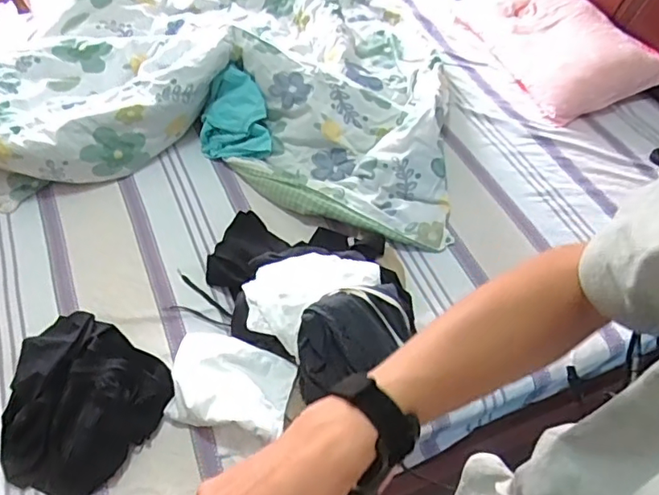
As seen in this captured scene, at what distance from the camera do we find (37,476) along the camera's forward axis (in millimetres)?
962

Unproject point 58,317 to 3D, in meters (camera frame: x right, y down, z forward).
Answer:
(-0.584, 0.150, 1.151)

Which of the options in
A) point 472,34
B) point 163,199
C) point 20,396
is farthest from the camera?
point 472,34

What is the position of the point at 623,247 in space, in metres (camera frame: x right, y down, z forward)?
(0.191, -0.001, 0.367)

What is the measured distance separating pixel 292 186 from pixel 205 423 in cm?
59.1

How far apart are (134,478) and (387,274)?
2.112 feet

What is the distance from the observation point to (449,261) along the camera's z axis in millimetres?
1347

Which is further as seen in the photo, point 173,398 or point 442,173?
point 442,173

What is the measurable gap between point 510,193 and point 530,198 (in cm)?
5.4

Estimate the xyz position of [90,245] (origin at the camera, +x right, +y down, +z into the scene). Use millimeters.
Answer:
(-566, -4, 1259)

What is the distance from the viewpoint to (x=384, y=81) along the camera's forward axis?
163.0cm

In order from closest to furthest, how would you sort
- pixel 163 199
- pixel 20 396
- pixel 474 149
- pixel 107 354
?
pixel 20 396 → pixel 107 354 → pixel 163 199 → pixel 474 149

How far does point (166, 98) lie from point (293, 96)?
0.328m

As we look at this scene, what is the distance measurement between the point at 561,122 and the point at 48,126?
142.2 cm

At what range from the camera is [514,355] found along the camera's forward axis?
395 mm

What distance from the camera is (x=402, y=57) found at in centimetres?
175.1

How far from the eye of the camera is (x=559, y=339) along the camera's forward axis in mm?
397

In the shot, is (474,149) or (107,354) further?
(474,149)

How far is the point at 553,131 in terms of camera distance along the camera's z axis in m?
1.629

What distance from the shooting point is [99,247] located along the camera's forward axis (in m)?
1.259

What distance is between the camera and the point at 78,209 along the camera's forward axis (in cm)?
132.3

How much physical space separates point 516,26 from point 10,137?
5.107ft

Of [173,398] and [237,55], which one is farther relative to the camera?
[237,55]
